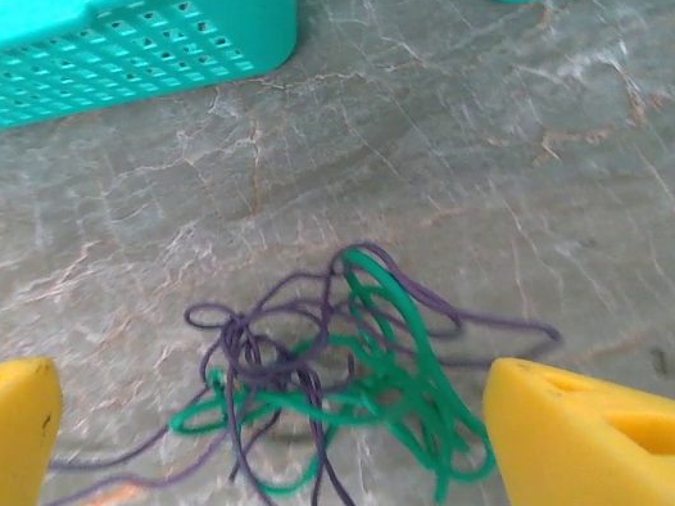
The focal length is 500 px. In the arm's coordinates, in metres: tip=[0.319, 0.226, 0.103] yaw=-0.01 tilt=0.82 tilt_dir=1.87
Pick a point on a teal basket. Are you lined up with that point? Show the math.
Teal basket: at (190, 8)
Where the gripper would land if it went straight down: (350, 370)
Offset right in the picture ≈ -0.028 m
Offset up in the picture ≈ 0.099 m
Picture right, in the arm's axes = (cos(yaw), sin(yaw)) = (cos(-0.01), sin(-0.01)) = (1.000, -0.010)
Picture up, in the arm's axes = (-sin(yaw), cos(yaw)) = (0.010, 1.000)
Move = offset right * picture right + offset up * picture up = -0.028 * (1.000, -0.010) + 0.099 * (0.010, 1.000) = (-0.027, 0.099) m
New position = tip + move = (0.319, 0.226) + (-0.027, 0.099) = (0.292, 0.325) m
Distance to move = sqrt((-0.027)^2 + 0.099^2) = 0.103 m
Lined up (within 0.02 m)? 0.103 >= 0.02, so no
